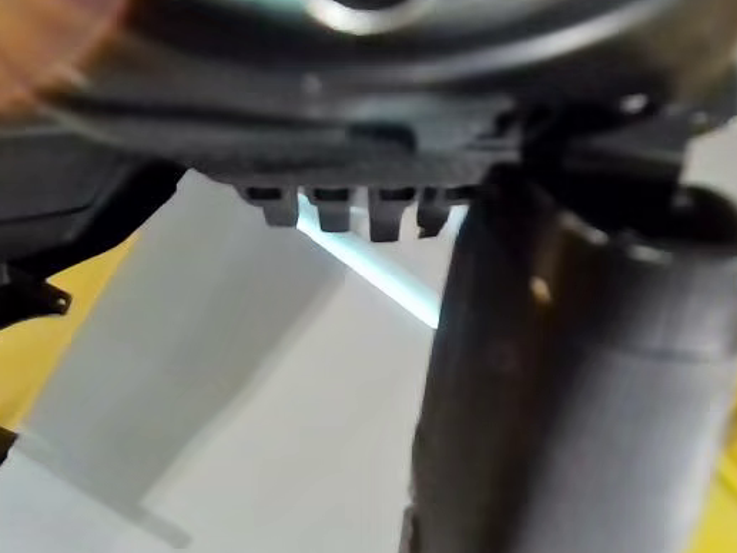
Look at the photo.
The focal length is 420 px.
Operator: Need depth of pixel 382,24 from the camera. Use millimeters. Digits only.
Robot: 49
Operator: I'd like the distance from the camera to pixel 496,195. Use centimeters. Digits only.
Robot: 6.0
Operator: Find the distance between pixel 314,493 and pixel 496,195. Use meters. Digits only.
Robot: 0.693
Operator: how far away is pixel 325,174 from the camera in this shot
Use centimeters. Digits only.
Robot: 7.4
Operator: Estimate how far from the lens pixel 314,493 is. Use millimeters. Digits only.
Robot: 653
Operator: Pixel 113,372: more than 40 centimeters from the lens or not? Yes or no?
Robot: Yes
